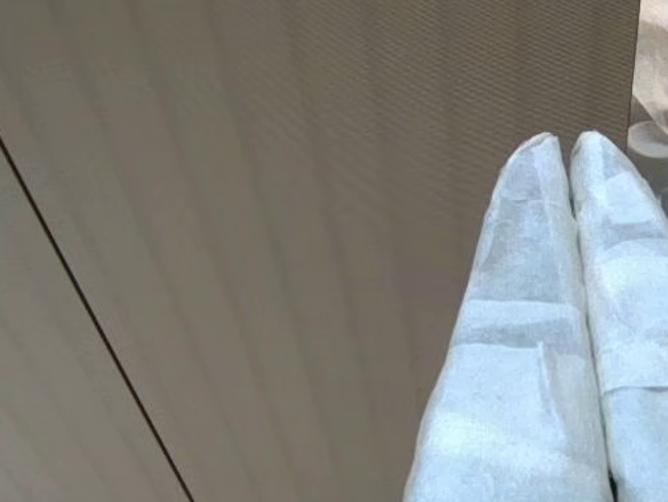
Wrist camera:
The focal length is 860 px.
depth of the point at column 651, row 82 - 0.759m
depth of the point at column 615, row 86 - 0.517m
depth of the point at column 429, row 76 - 0.531m
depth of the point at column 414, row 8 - 0.498m
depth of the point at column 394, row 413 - 0.801m
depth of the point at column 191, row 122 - 0.583m
